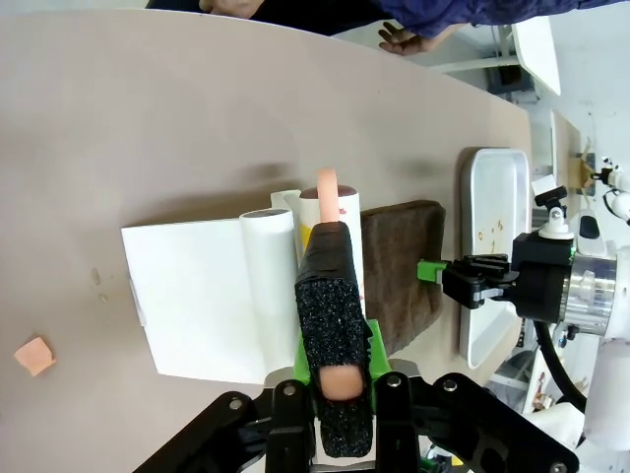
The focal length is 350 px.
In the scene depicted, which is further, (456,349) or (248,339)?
(456,349)

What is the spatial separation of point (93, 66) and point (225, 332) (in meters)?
0.183

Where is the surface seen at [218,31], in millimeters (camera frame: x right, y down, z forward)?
(-75, -162, 215)

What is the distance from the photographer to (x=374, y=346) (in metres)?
0.127

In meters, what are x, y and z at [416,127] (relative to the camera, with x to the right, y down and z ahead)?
(0.112, -0.150, 0.392)

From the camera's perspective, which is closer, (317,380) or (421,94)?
(317,380)

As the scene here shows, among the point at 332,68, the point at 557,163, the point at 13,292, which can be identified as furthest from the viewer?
the point at 557,163

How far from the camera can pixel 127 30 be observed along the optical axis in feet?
0.563

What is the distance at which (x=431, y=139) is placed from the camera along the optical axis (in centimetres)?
41.6

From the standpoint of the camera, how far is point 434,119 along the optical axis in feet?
1.371

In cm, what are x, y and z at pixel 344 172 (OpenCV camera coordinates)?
(2.0, -7.5, 31.8)

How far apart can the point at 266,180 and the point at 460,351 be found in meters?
0.463

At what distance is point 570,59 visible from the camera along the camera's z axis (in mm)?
2710

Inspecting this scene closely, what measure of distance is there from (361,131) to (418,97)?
4.79 inches

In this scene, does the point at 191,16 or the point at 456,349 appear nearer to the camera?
the point at 191,16

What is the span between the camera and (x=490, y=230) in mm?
584

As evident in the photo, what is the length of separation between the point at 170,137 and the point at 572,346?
3983 millimetres

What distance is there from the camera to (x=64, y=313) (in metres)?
0.175

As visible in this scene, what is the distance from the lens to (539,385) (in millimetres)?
1835

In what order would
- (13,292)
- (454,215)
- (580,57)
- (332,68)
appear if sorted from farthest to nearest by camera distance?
(580,57) → (454,215) → (332,68) → (13,292)

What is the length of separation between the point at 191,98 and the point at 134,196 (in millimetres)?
76

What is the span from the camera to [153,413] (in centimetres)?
22.1

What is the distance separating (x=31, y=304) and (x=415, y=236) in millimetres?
372
